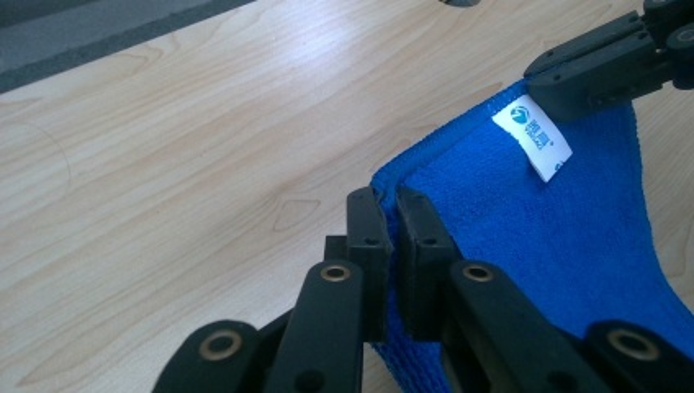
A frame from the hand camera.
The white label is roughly 0.6in across.
